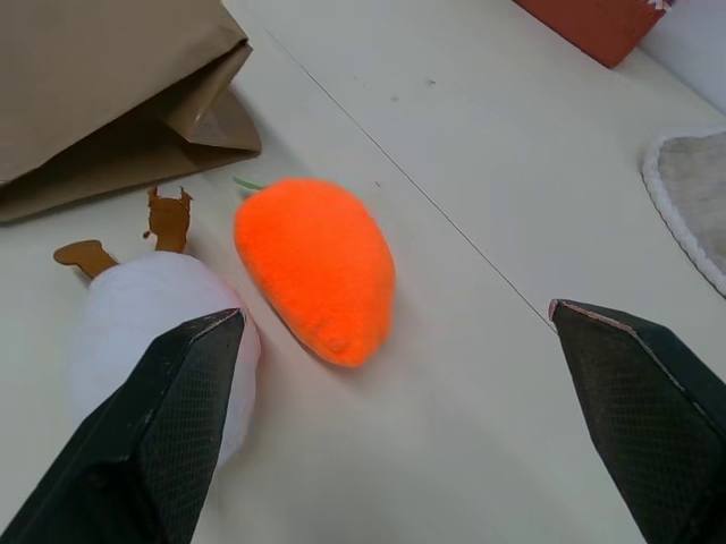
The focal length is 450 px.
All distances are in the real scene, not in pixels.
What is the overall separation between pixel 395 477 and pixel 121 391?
0.158 metres

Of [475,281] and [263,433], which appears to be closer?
[263,433]

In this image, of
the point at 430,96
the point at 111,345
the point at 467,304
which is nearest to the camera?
the point at 111,345

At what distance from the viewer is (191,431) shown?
0.072 metres

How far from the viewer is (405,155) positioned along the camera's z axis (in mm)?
308

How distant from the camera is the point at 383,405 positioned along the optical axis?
8.27 inches

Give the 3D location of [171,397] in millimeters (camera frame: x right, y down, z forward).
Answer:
(-27, 19, 66)

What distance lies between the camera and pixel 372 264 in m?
0.199

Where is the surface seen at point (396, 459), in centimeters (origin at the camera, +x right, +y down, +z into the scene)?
(1.8, 8.4, 19.9)

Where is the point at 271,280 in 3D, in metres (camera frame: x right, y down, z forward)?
(-0.037, 0.003, 0.196)

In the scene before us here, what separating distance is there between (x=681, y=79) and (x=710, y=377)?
587 millimetres

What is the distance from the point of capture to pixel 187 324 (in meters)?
0.084

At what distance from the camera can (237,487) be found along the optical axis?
177 mm

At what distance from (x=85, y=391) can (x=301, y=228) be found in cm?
10.2

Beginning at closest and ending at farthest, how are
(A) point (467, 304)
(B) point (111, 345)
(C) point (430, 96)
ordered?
(B) point (111, 345), (A) point (467, 304), (C) point (430, 96)

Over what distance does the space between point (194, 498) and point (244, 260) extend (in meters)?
0.143

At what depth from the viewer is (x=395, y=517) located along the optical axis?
0.617 feet

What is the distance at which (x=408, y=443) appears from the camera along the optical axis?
0.204m

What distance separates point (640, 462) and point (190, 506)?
0.073 meters

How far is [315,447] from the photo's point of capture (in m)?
0.193

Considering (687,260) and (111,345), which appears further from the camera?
(687,260)

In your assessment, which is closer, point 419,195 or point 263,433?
point 263,433

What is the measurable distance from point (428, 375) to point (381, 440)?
1.61 inches
